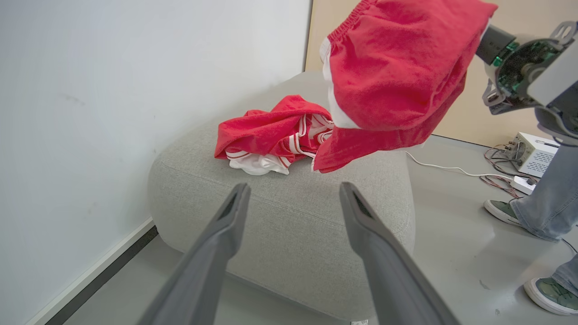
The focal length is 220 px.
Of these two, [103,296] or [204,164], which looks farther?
[103,296]

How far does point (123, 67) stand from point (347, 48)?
19.71 inches

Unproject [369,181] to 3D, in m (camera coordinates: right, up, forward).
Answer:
(0.152, -0.017, 0.420)

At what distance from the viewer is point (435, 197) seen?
980mm

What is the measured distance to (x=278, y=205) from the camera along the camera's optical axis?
15.11 inches

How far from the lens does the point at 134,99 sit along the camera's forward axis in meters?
0.50

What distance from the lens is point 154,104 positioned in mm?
555

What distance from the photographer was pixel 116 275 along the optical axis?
1.849 ft

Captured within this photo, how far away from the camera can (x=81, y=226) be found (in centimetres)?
45.9

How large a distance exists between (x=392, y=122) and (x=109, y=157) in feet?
1.89

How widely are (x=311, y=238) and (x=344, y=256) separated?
61 mm

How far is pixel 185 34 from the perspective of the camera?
1.907 ft

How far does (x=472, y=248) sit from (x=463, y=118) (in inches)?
41.48

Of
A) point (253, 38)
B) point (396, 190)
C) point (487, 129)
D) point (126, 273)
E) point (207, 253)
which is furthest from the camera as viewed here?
point (487, 129)

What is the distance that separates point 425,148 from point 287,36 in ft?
3.47

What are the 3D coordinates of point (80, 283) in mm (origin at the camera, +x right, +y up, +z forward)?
(-473, -252, 472)

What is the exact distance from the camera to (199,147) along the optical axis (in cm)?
46.6

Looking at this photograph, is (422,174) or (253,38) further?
(422,174)

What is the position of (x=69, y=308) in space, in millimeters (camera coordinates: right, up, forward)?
(-496, -307, 463)

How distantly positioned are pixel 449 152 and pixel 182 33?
152.4 centimetres

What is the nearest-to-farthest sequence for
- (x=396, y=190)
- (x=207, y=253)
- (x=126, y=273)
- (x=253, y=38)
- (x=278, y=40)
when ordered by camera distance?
(x=207, y=253)
(x=396, y=190)
(x=126, y=273)
(x=253, y=38)
(x=278, y=40)

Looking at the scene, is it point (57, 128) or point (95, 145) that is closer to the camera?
point (57, 128)

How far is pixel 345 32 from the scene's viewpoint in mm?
189
